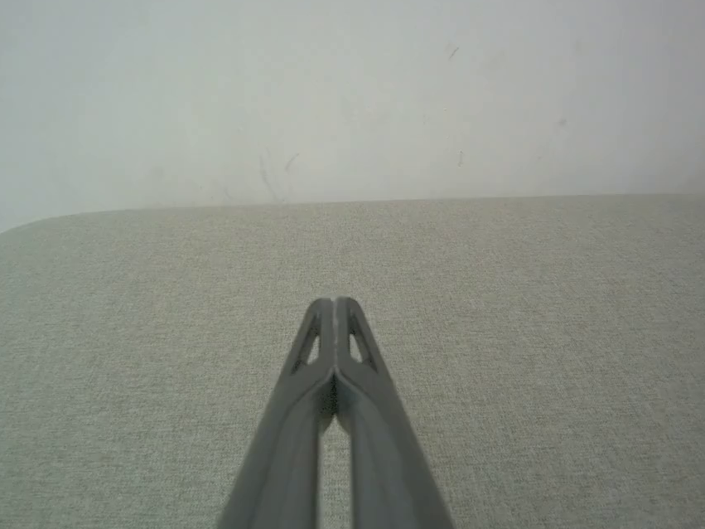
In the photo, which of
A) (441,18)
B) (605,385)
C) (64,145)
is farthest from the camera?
(64,145)

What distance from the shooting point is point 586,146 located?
0.552 meters

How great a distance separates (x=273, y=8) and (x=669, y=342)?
0.477 metres

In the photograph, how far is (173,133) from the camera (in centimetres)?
53.7

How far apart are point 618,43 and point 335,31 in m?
0.335

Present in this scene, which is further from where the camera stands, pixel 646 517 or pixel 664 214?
pixel 664 214

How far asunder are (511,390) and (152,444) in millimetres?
186

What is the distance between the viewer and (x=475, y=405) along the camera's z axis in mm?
215

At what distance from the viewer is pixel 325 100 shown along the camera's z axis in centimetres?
51.2

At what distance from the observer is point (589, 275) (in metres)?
0.302

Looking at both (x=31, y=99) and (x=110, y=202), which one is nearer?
(x=31, y=99)

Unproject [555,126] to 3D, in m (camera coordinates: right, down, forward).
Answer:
(0.269, -0.183, 0.535)

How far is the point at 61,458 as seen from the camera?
197 millimetres

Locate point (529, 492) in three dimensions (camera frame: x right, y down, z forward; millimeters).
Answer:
(78, 101, 183)

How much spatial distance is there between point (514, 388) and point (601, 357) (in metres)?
0.060

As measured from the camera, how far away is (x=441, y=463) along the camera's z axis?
0.628 feet

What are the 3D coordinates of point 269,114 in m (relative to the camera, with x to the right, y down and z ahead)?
(-0.108, -0.195, 0.524)

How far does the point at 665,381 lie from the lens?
222 millimetres

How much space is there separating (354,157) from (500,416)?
423 mm

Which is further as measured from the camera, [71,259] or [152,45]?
[152,45]

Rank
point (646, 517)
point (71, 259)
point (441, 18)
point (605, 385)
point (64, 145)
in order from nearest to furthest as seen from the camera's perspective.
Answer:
point (646, 517)
point (605, 385)
point (71, 259)
point (441, 18)
point (64, 145)

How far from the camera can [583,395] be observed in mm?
218

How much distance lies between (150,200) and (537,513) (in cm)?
60.3
